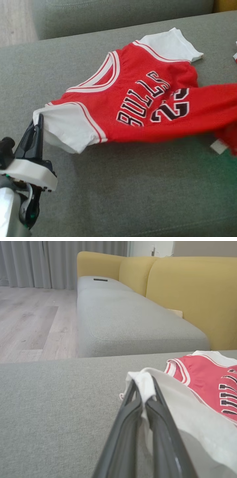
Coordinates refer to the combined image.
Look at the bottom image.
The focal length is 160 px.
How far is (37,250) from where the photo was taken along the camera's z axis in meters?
3.02

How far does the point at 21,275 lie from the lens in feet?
10.35

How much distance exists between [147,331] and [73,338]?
0.89 meters

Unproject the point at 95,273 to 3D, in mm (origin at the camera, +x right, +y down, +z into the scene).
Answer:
(-346, -1338, 2614)

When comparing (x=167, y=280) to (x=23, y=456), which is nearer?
(x=23, y=456)

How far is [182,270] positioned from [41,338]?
1.12m

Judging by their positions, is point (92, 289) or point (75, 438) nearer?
point (75, 438)

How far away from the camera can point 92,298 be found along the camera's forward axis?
107.2 centimetres

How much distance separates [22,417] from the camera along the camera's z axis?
22.9 cm

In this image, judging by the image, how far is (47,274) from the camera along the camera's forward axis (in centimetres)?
323.1

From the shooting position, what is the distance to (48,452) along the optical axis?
18.6cm

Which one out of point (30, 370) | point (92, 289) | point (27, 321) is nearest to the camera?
point (30, 370)

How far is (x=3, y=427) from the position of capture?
21.7 centimetres

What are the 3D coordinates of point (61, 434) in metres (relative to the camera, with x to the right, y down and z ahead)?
(-0.069, 0.093, 0.205)

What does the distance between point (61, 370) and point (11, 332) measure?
51.97 inches

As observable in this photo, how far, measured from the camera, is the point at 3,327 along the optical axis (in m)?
1.50

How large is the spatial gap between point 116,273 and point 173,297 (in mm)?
1803

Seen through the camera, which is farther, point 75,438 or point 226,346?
point 226,346

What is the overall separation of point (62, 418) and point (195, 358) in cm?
30.3

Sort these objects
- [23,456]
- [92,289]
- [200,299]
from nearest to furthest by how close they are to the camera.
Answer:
[23,456] < [200,299] < [92,289]

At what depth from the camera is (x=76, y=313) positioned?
6.621ft

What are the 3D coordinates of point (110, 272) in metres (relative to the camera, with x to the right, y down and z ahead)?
(-0.108, -1.357, 2.589)

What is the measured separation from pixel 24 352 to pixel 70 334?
396mm
